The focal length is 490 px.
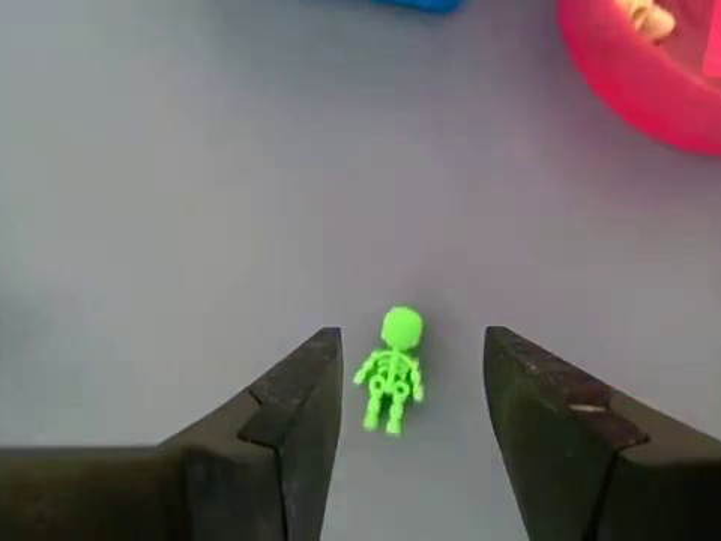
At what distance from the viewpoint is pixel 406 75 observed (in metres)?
0.150

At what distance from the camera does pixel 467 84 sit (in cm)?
14.7

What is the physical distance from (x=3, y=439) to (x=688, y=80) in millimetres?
217

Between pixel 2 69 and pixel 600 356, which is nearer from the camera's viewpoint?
pixel 600 356

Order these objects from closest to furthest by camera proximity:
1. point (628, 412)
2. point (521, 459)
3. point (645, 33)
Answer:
1. point (628, 412)
2. point (521, 459)
3. point (645, 33)

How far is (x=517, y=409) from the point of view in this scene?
0.296 ft

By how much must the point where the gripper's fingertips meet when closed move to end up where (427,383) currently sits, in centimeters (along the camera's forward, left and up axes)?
(3.4, -0.8, -1.5)

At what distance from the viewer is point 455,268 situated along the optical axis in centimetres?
14.4

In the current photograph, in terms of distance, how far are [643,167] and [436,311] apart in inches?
2.89

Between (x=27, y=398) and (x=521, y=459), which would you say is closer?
(x=521, y=459)

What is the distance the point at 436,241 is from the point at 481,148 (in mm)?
31

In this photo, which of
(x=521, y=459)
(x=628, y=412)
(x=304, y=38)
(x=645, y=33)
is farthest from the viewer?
(x=304, y=38)

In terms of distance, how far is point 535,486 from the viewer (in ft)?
0.281

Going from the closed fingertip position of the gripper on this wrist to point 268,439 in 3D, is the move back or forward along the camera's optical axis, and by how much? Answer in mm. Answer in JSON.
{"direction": "back", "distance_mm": 50}

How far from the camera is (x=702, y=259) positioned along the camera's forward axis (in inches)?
5.34

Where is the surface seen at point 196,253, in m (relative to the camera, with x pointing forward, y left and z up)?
(0.155, 0.052, 0.005)

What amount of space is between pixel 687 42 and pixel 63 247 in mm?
201

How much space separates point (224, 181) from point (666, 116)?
12.7 cm

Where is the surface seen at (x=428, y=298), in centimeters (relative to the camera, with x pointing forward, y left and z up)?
(14.5, -2.0, -0.8)

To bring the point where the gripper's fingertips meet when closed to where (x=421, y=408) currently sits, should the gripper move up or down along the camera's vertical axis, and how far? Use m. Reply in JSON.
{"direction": "down", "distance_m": 0.022}

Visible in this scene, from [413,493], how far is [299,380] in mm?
86

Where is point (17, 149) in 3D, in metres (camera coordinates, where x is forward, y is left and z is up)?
(0.165, 0.116, 0.041)

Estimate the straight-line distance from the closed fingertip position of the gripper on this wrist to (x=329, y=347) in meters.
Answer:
0.027

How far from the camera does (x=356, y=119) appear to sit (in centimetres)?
15.1

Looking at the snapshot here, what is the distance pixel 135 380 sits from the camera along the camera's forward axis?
15.5 centimetres

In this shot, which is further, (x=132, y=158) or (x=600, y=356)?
(x=132, y=158)

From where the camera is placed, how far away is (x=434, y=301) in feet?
0.474
